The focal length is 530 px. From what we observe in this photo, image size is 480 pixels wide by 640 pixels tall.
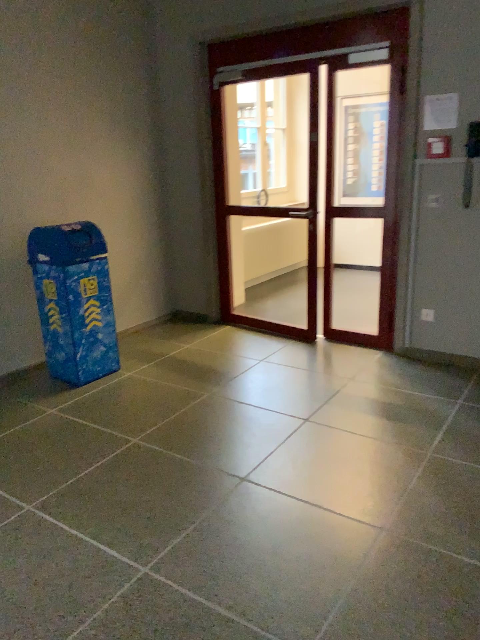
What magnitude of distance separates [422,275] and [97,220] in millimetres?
2573

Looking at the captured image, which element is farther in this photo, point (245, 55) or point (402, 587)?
point (245, 55)

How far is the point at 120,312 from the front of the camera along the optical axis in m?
4.62

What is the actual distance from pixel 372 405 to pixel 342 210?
1624mm

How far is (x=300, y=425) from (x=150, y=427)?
0.87 m

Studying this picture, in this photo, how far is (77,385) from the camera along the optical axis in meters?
3.67

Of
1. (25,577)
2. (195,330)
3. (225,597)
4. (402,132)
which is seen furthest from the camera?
(195,330)

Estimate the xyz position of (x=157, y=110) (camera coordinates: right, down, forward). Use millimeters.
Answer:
(-718, -1790, 4660)

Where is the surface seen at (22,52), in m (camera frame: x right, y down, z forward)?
(-1.46, -1.75, 3.56)

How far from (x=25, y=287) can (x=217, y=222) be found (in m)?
1.76

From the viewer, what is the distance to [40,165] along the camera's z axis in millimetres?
3795

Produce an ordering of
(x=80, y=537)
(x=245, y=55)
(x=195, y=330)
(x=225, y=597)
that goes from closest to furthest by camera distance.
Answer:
(x=225, y=597) < (x=80, y=537) < (x=245, y=55) < (x=195, y=330)

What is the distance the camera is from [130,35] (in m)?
4.32

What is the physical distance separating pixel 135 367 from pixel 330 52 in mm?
2693

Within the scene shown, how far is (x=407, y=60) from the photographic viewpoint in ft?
11.4

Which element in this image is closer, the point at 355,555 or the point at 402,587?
the point at 402,587

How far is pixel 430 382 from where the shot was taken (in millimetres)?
3525

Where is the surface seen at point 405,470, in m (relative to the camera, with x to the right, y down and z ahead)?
(0.80, 0.76, 2.55)

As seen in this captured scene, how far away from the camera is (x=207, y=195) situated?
4707mm

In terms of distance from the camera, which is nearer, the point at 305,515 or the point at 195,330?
the point at 305,515

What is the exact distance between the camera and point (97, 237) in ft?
12.0

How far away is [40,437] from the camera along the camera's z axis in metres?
2.99

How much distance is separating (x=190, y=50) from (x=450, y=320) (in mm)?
3047
